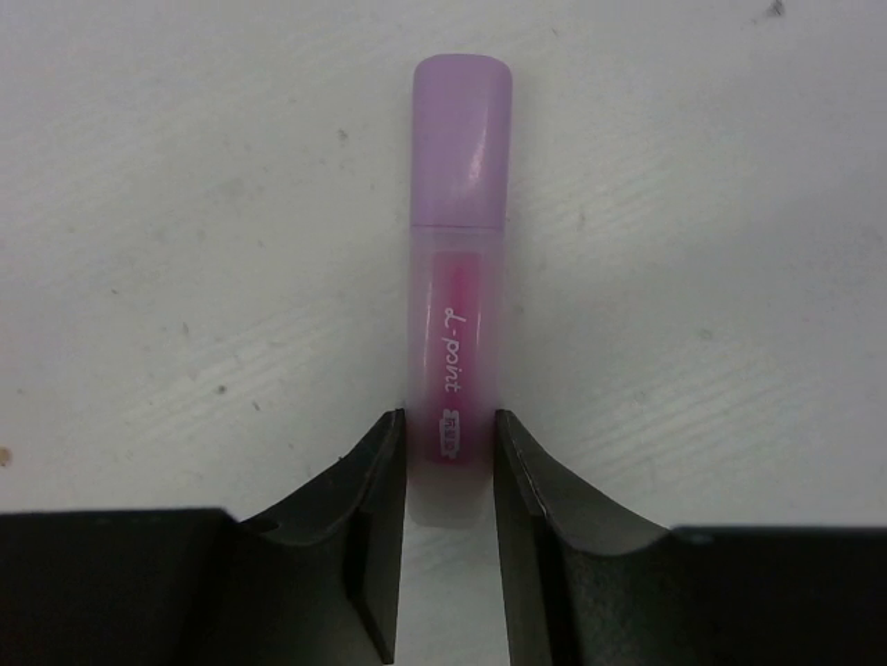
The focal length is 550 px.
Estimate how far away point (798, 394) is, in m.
0.147
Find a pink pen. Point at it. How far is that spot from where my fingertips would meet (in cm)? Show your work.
Where the fingertips would meet: at (449, 407), depth ≈ 14.9 cm
Pink pen: at (460, 90), depth ≈ 13.0 cm
Ahead = object depth − fingertip depth = 13.0 − 14.9 = -1.9 cm
Right of the fingertips ≈ 0.3 cm
Down from the fingertips ≈ -7.8 cm
Straight-line distance = √(ahead² + right² + down²) = √((-1.9)² + 0.3² + (-7.8)²) = 8.0 cm
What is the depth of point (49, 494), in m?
0.160
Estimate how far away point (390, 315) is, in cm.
14.9
